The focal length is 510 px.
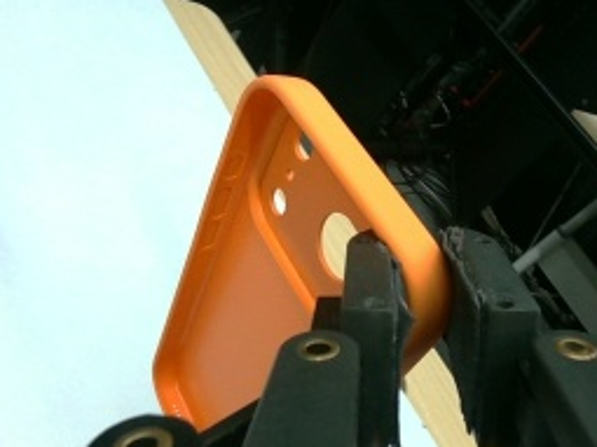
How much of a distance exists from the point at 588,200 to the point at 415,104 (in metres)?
0.72

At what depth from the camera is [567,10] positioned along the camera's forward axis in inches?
65.28

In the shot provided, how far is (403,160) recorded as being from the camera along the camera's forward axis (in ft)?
6.58

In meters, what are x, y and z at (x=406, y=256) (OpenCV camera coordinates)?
(0.018, 0.006, 0.085)

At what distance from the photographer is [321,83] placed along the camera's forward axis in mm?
1687

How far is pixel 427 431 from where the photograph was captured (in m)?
0.40

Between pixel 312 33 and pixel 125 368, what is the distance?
4.791ft

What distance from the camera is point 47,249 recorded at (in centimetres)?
35.5

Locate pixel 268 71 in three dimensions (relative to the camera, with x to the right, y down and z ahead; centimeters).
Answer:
(-8.8, -48.0, 165.3)

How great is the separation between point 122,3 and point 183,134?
194 millimetres

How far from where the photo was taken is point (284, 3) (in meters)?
1.55

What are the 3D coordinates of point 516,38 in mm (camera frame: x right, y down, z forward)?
(819, -699, 1831)

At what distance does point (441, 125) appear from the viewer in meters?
2.02

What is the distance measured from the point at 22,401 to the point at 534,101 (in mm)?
997

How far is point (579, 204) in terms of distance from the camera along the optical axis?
1593mm

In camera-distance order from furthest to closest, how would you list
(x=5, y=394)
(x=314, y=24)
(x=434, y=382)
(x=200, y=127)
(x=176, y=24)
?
1. (x=314, y=24)
2. (x=176, y=24)
3. (x=200, y=127)
4. (x=434, y=382)
5. (x=5, y=394)

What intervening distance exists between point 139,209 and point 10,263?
9.8 centimetres

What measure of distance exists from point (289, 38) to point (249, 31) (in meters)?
0.12

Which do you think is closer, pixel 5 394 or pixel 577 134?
pixel 5 394

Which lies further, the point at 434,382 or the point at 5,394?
the point at 434,382

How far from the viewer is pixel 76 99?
45.6 cm

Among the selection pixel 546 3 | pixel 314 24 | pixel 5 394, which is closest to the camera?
pixel 5 394

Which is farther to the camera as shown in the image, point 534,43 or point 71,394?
point 534,43
